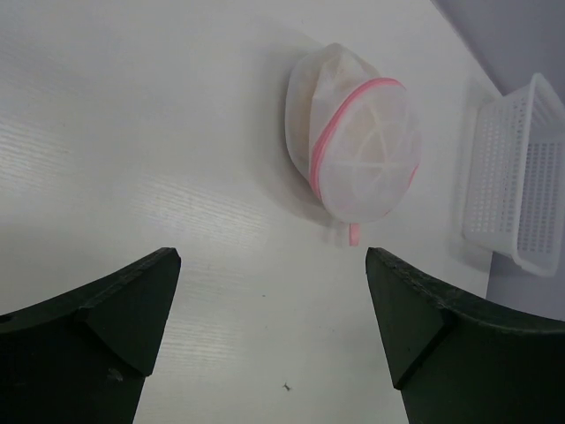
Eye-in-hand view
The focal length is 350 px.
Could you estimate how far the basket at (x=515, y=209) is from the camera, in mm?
Maybe 575 mm.
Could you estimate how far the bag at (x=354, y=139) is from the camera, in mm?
Maybe 325 mm.
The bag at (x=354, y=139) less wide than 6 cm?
no
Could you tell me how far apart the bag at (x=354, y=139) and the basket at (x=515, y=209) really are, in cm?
The distance is about 41.2 cm.
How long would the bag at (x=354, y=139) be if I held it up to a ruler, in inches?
I'd say 7.4 in.
